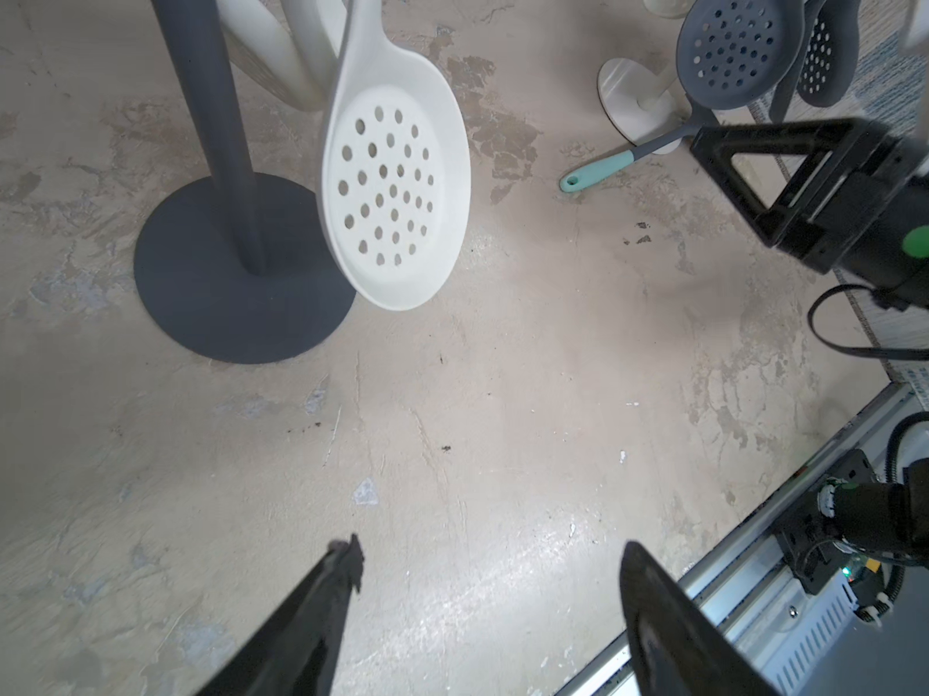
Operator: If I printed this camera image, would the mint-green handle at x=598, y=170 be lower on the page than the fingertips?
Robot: No.
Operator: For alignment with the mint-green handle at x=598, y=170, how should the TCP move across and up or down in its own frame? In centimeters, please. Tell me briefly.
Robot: Move 11.8 centimeters to the right and 5.0 centimeters up.
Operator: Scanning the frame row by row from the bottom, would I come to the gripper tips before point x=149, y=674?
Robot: No.
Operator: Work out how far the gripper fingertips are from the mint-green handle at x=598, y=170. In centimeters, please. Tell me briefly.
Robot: About 40.9 centimeters straight-line.
